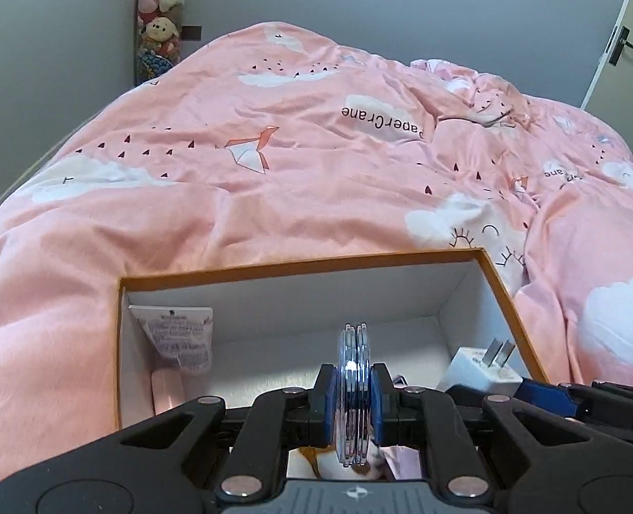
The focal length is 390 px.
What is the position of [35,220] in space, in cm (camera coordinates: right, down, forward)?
(-25.7, -3.7, 28.0)

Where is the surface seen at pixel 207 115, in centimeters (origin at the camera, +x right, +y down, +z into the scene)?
(-20.1, -25.7, 65.0)

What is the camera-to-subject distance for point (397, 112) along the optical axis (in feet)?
2.324

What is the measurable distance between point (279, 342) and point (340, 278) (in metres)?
0.099

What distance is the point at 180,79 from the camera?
75.5 cm

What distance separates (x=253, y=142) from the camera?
59.2 centimetres

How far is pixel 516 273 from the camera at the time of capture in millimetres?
475

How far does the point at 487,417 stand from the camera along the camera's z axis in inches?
3.32

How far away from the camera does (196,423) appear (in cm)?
8.2

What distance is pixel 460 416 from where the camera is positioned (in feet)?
0.273

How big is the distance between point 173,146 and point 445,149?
47.0 cm

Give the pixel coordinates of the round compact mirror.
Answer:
(352, 392)

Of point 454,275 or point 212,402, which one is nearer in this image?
point 212,402

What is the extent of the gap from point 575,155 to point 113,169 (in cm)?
109.9

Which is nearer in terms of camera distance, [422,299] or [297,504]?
[297,504]

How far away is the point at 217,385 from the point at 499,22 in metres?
2.187

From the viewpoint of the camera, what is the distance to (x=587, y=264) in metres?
0.409

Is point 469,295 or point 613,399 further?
point 469,295
